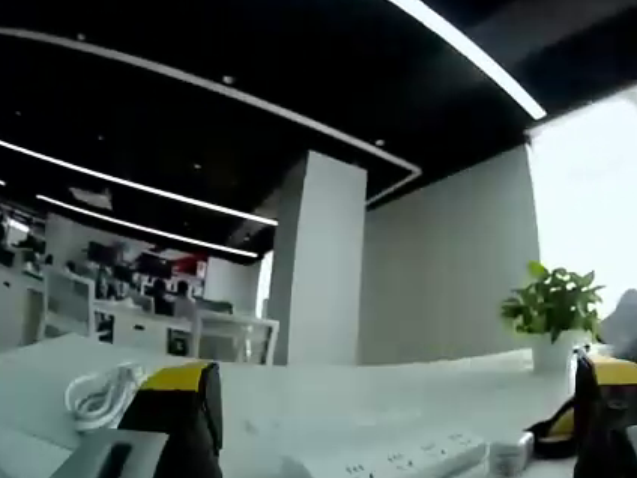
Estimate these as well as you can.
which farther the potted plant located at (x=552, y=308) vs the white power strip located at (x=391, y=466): The potted plant
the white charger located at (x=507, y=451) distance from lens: 0.7 ft
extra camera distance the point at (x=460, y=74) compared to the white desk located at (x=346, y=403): 4.8 ft
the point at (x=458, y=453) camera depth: 0.8 ft
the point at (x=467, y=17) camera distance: 5.0 ft
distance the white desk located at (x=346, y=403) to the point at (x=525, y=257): 7.2 ft
